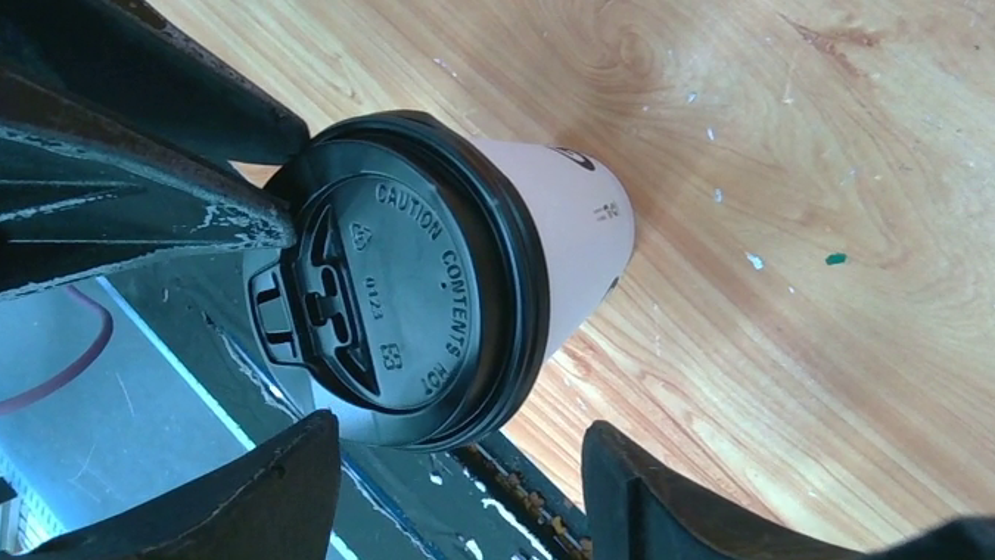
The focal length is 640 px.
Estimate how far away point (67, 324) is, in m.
0.497
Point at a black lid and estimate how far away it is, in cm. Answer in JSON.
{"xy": [401, 302], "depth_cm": 15.3}
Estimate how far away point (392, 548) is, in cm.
37.3
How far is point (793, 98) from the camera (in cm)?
20.0
